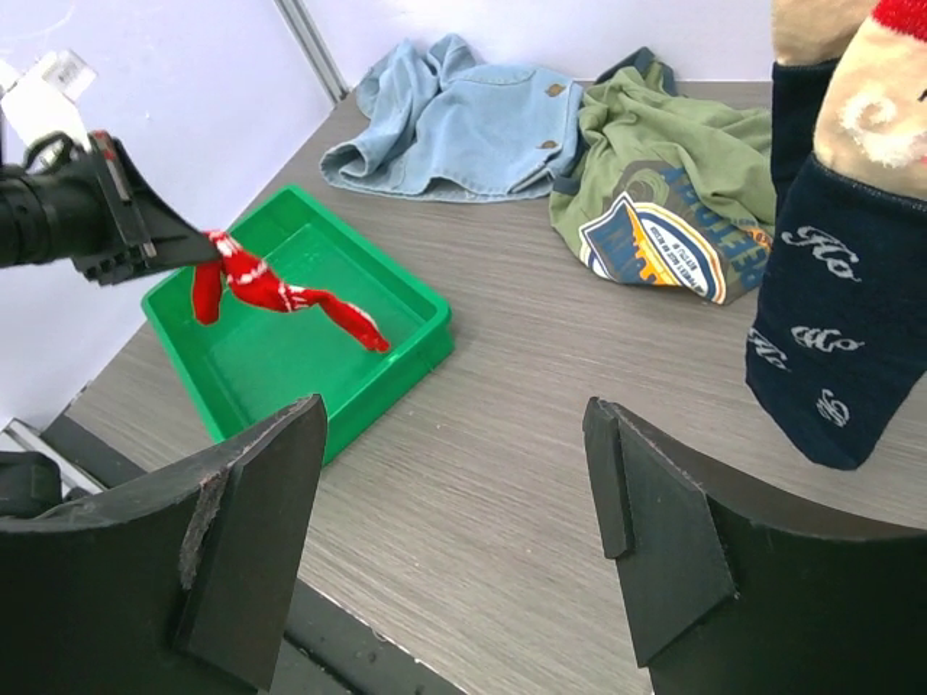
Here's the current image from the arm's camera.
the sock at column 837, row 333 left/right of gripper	right
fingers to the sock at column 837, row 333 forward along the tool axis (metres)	0.077
